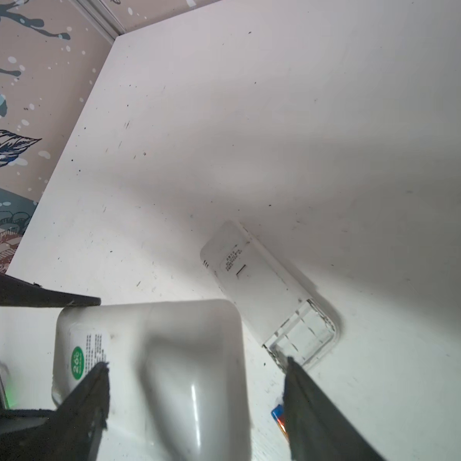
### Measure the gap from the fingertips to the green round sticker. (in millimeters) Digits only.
77

